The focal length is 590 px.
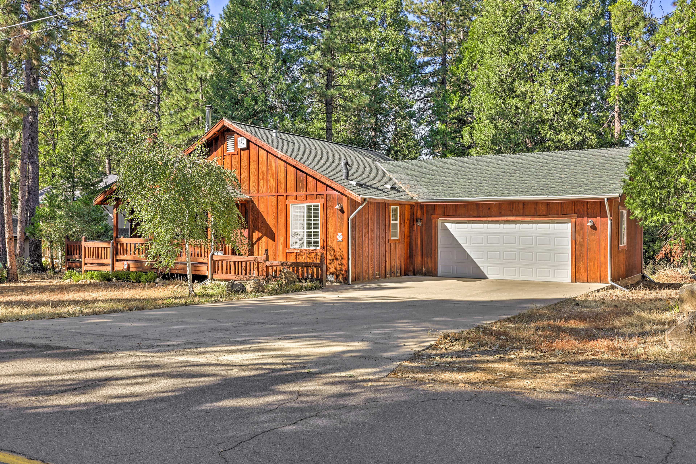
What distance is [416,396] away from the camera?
6.26 meters

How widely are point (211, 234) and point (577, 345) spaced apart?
1082 cm

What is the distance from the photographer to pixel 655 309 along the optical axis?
41.1ft

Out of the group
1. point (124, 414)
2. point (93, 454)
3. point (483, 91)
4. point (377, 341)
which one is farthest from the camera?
point (483, 91)

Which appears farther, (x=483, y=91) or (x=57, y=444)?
(x=483, y=91)

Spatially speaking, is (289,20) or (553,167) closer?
(553,167)

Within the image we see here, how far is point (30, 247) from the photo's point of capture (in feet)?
82.2

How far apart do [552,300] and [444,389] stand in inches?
355

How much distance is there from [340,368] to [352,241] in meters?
11.5

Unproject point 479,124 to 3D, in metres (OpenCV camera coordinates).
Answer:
(7.29, -5.94, 32.72)

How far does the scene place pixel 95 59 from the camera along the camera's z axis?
126 feet

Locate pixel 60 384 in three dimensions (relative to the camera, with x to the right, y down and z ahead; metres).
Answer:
(-3.25, 1.73, 6.68)

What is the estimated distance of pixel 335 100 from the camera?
1430 inches

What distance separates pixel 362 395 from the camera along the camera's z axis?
6285mm

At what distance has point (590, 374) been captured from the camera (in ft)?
23.5

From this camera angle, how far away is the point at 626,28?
23.9m

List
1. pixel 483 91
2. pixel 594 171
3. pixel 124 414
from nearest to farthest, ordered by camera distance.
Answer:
pixel 124 414 < pixel 594 171 < pixel 483 91

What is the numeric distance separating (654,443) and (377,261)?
620 inches

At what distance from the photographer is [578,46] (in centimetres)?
3086

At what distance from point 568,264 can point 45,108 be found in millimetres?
32877

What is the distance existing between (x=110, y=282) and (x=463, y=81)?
2542cm

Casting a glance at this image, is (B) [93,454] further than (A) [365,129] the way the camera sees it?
No

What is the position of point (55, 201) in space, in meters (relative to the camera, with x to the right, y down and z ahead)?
(-12.34, -1.28, 24.89)
